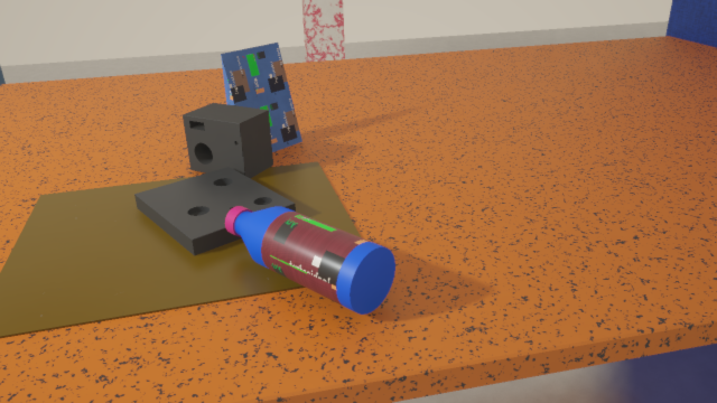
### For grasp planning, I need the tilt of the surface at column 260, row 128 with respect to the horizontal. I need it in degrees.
90 deg

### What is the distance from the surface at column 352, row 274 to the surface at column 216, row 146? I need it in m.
0.38 m

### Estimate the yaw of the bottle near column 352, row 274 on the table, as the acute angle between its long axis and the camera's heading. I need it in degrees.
48 deg

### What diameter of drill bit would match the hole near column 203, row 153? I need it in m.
0.03 m

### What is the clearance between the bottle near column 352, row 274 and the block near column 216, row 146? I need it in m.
0.17 m

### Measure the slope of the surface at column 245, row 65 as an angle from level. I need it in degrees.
75 deg

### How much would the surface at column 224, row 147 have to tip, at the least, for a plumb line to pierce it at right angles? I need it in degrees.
90 deg

